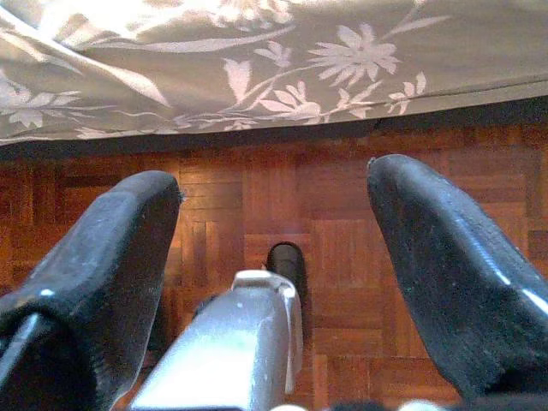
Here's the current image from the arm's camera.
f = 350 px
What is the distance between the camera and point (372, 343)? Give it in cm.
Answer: 66 cm
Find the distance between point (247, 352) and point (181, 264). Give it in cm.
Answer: 59 cm
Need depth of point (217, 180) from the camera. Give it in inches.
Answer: 28 in
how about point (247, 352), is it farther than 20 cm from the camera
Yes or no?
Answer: no
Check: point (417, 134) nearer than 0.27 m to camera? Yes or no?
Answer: no
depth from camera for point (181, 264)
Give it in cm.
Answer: 72 cm
